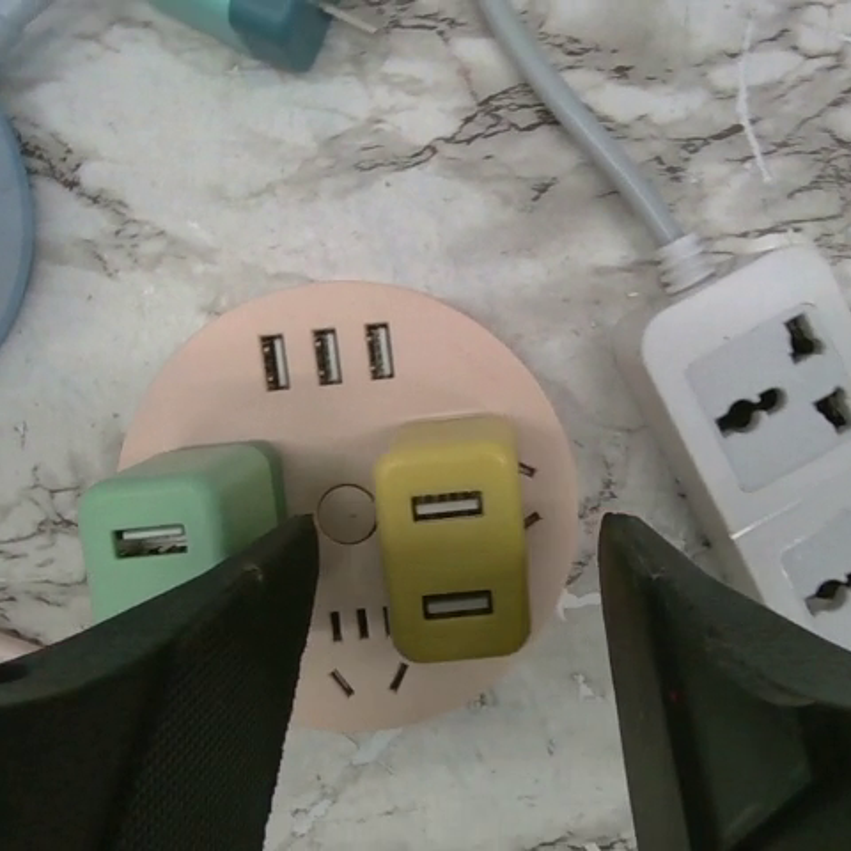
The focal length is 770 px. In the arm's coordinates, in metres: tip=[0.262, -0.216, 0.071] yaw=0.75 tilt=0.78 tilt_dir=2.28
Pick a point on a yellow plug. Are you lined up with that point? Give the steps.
Yellow plug: at (449, 465)
Spot straight below the gripper: (458, 530)
Gap right in the picture ~ -0.001 m
Gap up in the picture ~ 0.015 m
Picture right, in the arm's axes = (cos(yaw), sin(yaw)) = (cos(0.75), sin(0.75)) = (0.732, 0.682)
Picture up, in the arm's axes = (-sin(yaw), cos(yaw)) = (-0.682, 0.732)
Move = gap right * picture right + gap up * picture up = -0.001 * (0.732, 0.682) + 0.015 * (-0.682, 0.732) = (-0.011, 0.010) m
Target = tip + move = (0.262, -0.216) + (-0.011, 0.010) = (0.251, -0.206) m
Length of the move = sqrt((-0.011)**2 + 0.010**2) = 0.015 m
Lined up (within 0.02 m)? 0.015 < 0.02, so yes
